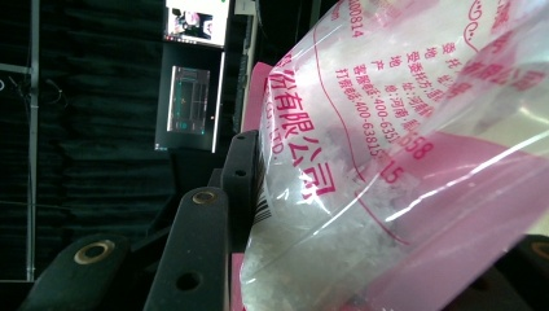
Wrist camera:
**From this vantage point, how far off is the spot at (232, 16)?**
~1.575 m

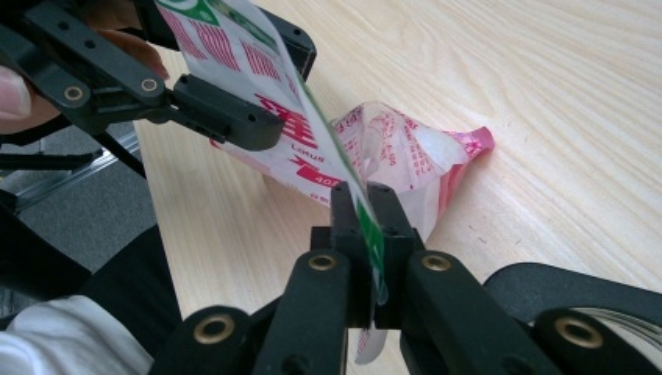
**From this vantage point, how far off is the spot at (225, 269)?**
~0.217 m

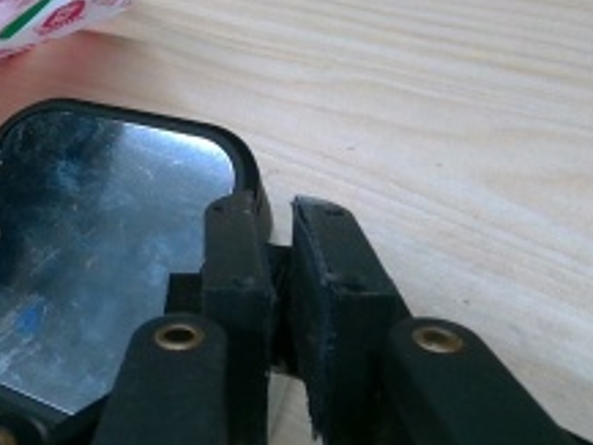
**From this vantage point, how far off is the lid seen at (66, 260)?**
~0.109 m

